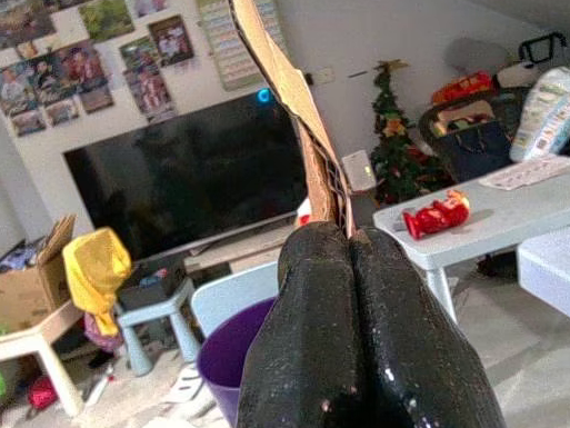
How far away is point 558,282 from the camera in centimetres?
38.4

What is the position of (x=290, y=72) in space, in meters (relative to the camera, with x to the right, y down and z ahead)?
(0.001, -0.033, 0.107)

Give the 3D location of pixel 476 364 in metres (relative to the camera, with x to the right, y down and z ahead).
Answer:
(0.027, 0.021, 0.063)

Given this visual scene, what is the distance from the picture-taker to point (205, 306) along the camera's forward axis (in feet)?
3.03

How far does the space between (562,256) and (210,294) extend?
66.3 cm

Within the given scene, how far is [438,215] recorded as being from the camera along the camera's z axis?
117.6 cm

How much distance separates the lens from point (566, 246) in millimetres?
433

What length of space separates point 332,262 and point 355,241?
1.5 centimetres

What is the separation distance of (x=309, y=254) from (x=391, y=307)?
0.79 inches

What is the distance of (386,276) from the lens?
0.07 metres

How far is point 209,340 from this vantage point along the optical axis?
2.649 feet

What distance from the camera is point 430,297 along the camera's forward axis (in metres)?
0.07

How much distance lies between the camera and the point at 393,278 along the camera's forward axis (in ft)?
0.24

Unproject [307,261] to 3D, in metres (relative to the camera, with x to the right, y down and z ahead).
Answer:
(0.004, 0.008, 0.077)

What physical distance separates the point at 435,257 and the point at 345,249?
1070mm

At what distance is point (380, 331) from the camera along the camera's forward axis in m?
0.06
